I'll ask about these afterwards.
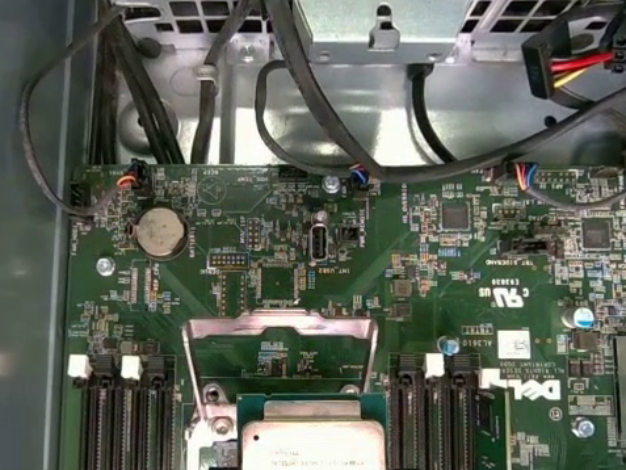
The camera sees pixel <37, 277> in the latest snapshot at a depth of 19.0 centimetres.
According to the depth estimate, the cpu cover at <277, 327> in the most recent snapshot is 21.1 centimetres from the camera.
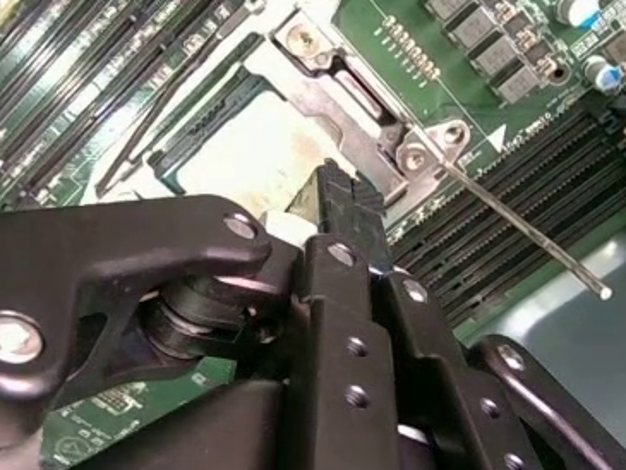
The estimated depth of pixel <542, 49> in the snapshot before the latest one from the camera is 19.0 centimetres.
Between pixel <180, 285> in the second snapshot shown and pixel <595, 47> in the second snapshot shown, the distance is 13.8 centimetres.
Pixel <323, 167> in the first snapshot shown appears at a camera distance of 19.1 centimetres.
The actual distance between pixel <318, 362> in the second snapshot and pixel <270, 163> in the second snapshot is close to 10.9 centimetres.
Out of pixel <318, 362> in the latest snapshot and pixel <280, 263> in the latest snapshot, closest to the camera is pixel <318, 362> in the latest snapshot.
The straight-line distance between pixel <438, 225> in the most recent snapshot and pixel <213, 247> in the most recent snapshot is 11.3 centimetres.
